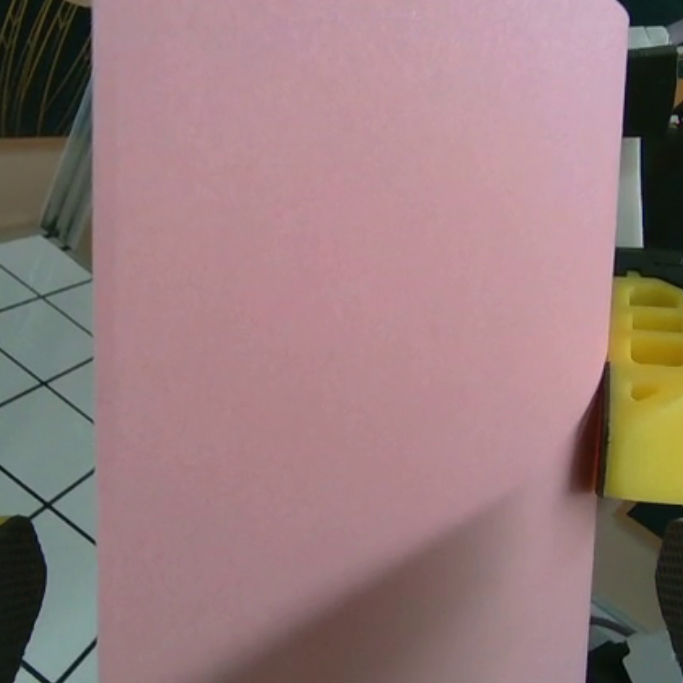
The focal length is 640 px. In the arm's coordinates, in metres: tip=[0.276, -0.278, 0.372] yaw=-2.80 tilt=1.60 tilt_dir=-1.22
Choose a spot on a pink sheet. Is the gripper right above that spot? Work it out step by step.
Pink sheet: at (360, 119)
Going straight down, the gripper lands at: (350, 547)
Offset right in the image ≈ -0.028 m
Offset up in the image ≈ 0.006 m
Image right, in the arm's axes = (cos(yaw), sin(yaw)) = (cos(-2.80), sin(-2.80)) = (-0.942, -0.335)
Image up, in the arm's axes = (-sin(yaw), cos(yaw)) = (0.335, -0.942)
Move = offset right · image right + offset up · image up = -0.028 · (-0.942, -0.335) + 0.006 · (0.335, -0.942) = (0.028, 0.004) m
Target = tip + move = (0.276, -0.278) + (0.028, 0.004) = (0.304, -0.274) m
Distance to move = √(0.028² + 0.004²) = 0.028 m
Lined up (within 0.02 m)? 0.028 ≥ 0.02, so no
